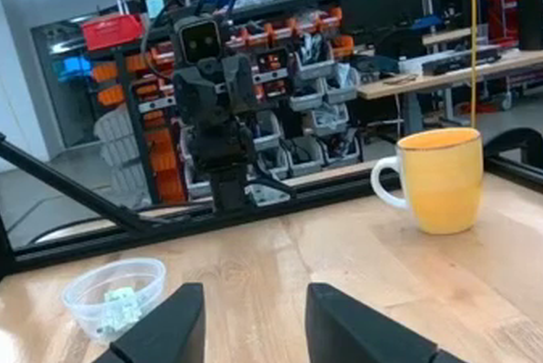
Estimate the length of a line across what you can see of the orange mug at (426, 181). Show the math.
Physical size: about 11.1 cm
Opposite edges: (426, 133), (426, 231)
Size in pixels = 231 - 133 = 98 px
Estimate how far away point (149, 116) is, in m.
2.586
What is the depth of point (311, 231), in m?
0.663
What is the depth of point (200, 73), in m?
0.585
